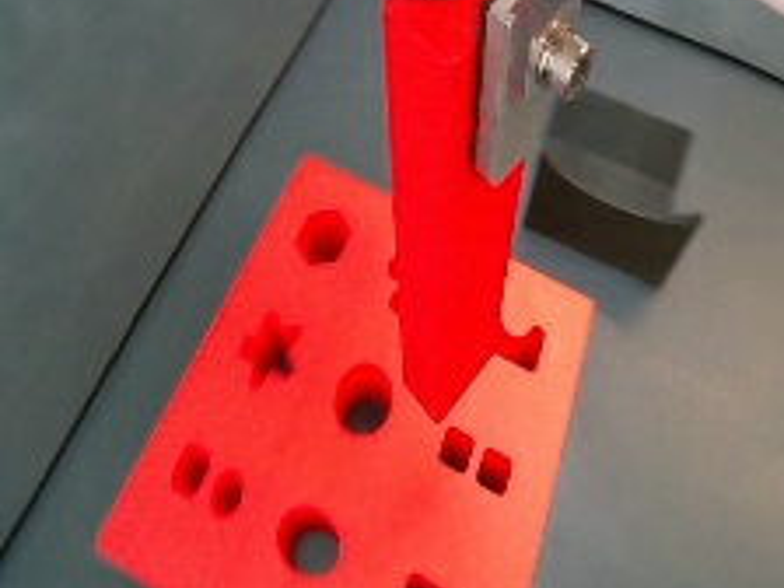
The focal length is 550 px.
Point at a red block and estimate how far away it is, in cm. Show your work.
Position in the image: (295, 425)
Edge pixels: (193, 362), (538, 541)
Size in pixels = √((538 − 193)² + (541 − 362)²) = 389 px
Actual size ≈ 22.5 cm
Depth = focal length × actual size / size in pixels = 550 × 22.5 / 389 = 31.8 cm
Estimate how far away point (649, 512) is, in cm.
37.0
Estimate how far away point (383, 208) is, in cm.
39.9
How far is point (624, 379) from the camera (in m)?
0.41
